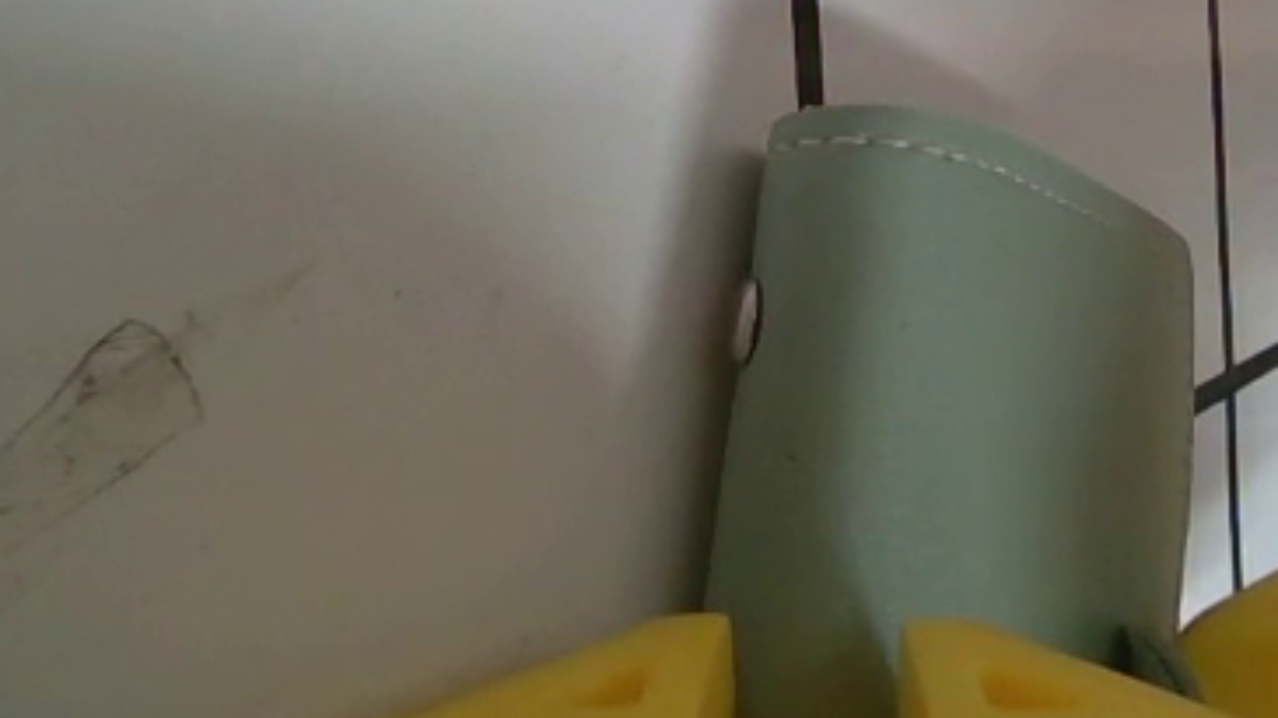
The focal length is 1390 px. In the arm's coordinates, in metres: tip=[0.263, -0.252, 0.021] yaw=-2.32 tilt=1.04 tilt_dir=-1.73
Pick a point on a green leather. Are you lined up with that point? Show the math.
Green leather: pixel (961, 411)
Going straight down, the gripper lands at: (815, 680)
Gap right in the image ≈ 0.014 m
Gap up in the image ≈ 0.017 m
Image right, in the arm's axes = (cos(yaw), sin(yaw)) = (cos(-2.32), sin(-2.32)) = (-0.681, -0.732)
Image up, in the arm's axes = (-sin(yaw), cos(yaw)) = (0.732, -0.681)
Move = gap right · image right + gap up · image up = 0.014 · (-0.681, -0.732) + 0.017 · (0.732, -0.681) = (0.003, -0.022) m
New position = tip + move = (0.263, -0.252) + (0.003, -0.022) = (0.266, -0.274) m
Length of the move = √(0.003² + (-0.022)²) = 0.022 m
Lined up (within 0.02 m)? 0.022 ≥ 0.02, so no
